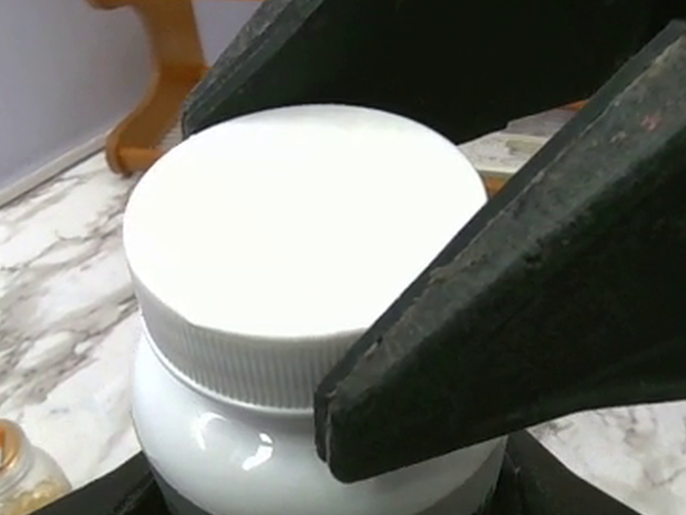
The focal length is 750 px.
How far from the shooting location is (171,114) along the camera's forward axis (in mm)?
759

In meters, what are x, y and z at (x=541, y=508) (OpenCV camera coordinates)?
(0.025, 0.032, 0.090)

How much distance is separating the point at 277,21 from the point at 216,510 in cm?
5.8

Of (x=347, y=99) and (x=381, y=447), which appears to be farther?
(x=347, y=99)

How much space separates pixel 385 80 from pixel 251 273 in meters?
0.04

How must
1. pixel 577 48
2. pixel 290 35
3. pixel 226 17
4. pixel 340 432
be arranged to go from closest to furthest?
1. pixel 340 432
2. pixel 290 35
3. pixel 577 48
4. pixel 226 17

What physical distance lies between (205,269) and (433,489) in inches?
1.39

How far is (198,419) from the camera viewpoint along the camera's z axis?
0.266ft

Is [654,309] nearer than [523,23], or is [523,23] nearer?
[654,309]

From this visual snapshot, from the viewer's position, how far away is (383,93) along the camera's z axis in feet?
0.34

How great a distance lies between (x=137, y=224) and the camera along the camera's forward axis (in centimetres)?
7.8

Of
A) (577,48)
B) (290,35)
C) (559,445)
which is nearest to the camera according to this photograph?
(290,35)

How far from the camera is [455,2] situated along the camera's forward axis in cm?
10.0

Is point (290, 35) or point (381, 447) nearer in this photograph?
point (381, 447)

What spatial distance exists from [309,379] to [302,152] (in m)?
0.03

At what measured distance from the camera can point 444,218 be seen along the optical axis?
7.6 centimetres

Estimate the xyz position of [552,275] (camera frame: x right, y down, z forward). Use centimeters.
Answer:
(1.7, 0.1, 6.0)

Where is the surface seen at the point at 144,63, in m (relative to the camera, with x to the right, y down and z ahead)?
(-0.202, -0.197, 0.797)

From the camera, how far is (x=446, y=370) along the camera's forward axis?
6.3 centimetres

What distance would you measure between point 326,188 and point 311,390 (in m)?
0.02

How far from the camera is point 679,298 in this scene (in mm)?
68

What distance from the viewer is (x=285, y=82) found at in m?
0.10
